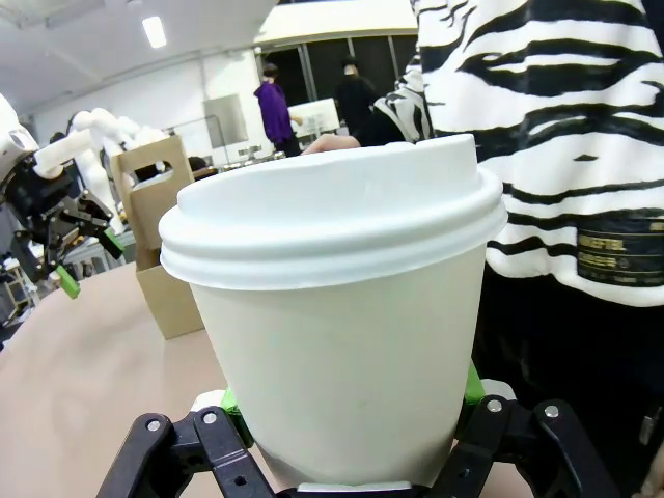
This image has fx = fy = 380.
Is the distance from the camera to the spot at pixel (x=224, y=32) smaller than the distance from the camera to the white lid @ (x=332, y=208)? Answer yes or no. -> no
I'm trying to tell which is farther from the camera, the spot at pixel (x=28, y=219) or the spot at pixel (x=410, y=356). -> spot at pixel (x=28, y=219)
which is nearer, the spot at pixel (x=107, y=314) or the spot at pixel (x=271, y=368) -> spot at pixel (x=271, y=368)
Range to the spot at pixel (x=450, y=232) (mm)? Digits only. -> 64
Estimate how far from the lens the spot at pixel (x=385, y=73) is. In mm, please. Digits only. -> 6109
